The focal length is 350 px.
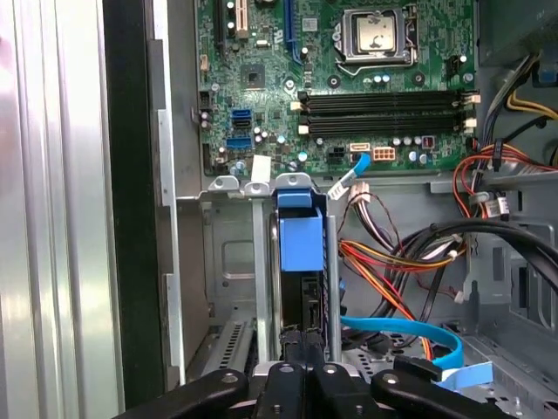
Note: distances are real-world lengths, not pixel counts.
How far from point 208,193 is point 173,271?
4.1 centimetres

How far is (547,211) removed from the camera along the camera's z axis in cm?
22.6

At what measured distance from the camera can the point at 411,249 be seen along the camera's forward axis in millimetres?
268

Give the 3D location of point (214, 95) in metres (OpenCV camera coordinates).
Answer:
(-0.057, -0.105, 0.307)

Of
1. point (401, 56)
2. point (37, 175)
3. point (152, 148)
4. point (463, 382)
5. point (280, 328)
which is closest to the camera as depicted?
point (463, 382)

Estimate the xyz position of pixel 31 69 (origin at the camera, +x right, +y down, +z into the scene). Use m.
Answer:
(-0.237, -0.139, 0.328)

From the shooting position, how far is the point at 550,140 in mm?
311

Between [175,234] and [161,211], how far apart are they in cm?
1.2

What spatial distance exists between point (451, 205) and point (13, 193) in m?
0.418

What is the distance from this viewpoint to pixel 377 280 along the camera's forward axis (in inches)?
10.32

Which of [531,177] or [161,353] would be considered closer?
[161,353]

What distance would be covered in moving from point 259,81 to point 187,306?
7.84 inches

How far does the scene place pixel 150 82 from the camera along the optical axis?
6.09 inches

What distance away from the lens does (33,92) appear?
0.328 metres

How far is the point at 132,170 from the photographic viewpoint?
0.503 ft

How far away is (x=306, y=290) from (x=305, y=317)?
1.4 cm

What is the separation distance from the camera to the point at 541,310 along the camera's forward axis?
0.286 meters

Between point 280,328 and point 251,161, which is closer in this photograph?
point 280,328

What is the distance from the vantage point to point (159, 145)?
6.24 inches

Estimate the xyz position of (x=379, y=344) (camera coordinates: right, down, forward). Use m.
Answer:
(0.077, 0.099, 0.261)

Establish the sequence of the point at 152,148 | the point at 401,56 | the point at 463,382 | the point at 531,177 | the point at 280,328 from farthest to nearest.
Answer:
the point at 401,56, the point at 531,177, the point at 280,328, the point at 152,148, the point at 463,382

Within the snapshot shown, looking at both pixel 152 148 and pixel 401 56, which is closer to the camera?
pixel 152 148
